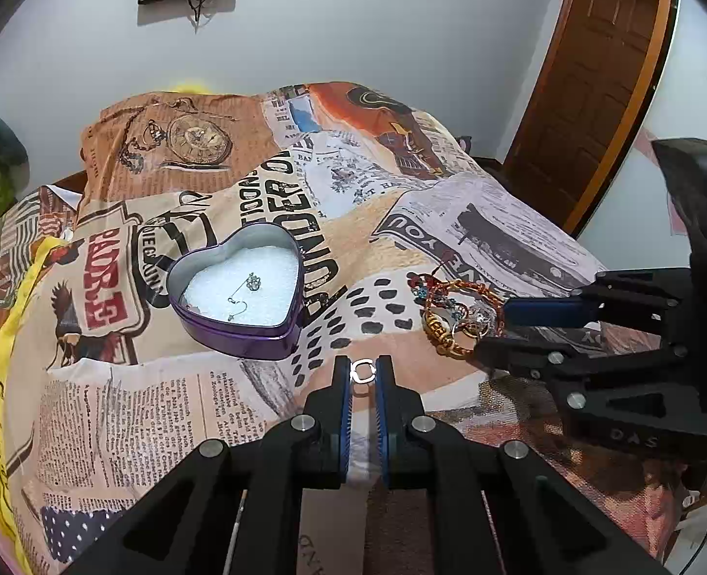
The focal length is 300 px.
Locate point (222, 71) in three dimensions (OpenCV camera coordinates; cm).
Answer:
(-57.2, -92.1, 94.3)

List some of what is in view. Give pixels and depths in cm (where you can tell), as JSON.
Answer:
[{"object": "small silver open ring", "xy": [363, 370]}, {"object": "purple heart-shaped tin", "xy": [240, 335], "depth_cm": 16.9}, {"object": "bedspread", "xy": [486, 230], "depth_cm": 28.8}, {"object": "wooden door", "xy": [598, 74]}]

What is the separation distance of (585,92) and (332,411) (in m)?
2.141

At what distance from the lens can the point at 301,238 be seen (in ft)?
0.871

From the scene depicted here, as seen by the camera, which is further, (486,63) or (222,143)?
(486,63)

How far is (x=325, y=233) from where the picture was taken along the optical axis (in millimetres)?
271

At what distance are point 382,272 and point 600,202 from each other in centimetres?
124.2

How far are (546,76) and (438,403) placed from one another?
89.17 inches

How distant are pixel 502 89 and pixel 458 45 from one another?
530mm

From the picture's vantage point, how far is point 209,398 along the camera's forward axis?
0.526 ft

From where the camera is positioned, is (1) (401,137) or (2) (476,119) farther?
(2) (476,119)

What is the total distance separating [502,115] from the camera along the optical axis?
170.2 centimetres

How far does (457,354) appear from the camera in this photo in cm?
16.0

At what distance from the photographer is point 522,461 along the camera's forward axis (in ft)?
0.191

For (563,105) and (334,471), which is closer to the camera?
(334,471)

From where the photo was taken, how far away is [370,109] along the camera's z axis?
0.596 m

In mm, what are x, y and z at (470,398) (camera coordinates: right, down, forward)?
(59, 57, 137)

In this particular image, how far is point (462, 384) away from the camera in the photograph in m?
0.145
